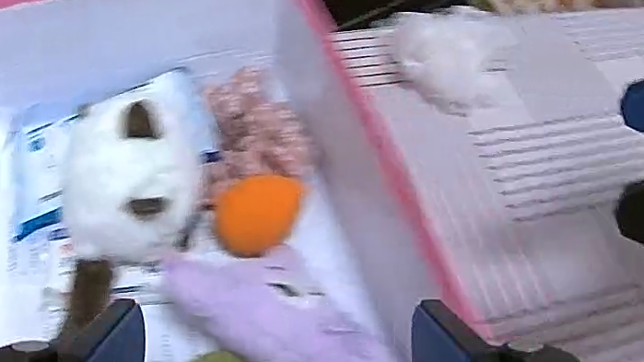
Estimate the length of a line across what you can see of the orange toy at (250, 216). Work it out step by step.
Physical size ≈ 4.3 cm
Edge pixels: (212, 216), (298, 216)
Size in pixels = 298 - 212 = 86 px
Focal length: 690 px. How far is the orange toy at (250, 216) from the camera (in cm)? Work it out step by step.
Depth = focal length × physical size / size in pixels = 690 × 4.3 / 86 = 34.5 cm
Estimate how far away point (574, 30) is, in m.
0.518
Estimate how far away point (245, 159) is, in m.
0.381
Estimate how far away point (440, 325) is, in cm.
13.3
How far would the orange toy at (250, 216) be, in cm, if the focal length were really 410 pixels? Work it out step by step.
Depth = focal length × physical size / size in pixels = 410 × 4.3 / 86 = 20.5 cm
